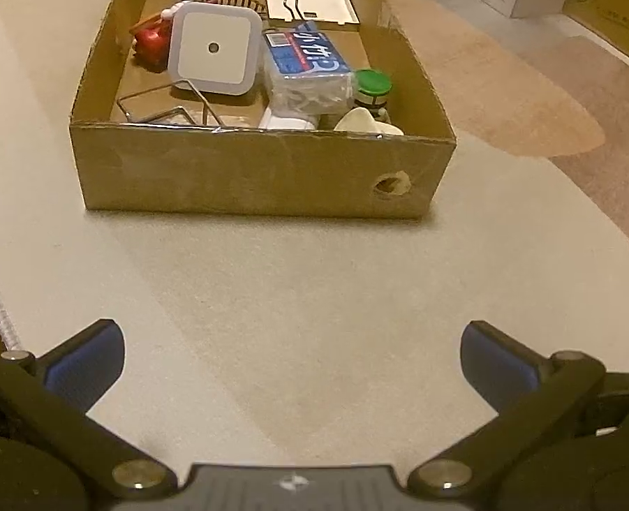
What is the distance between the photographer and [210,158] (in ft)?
0.86

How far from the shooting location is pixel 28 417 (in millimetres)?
72

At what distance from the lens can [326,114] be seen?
34.0 centimetres

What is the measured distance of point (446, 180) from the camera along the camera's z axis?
13.81 inches

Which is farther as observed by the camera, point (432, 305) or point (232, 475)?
point (432, 305)

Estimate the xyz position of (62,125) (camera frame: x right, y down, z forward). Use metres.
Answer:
(-0.177, -0.088, 0.327)

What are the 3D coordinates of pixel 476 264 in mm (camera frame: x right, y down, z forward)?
(99, 7, 308)

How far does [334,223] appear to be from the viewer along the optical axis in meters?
0.31

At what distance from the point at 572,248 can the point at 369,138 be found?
175mm

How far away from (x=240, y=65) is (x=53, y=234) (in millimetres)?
173

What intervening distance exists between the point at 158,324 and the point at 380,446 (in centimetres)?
12.4

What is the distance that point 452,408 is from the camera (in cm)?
24.9

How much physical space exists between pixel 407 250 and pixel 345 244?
0.04m

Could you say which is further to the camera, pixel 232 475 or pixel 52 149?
pixel 52 149

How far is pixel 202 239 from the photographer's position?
28.7cm

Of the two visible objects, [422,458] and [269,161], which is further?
[269,161]

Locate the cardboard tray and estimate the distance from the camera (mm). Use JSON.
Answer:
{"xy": [261, 178], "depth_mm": 278}

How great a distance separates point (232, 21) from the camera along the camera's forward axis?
13.08 inches
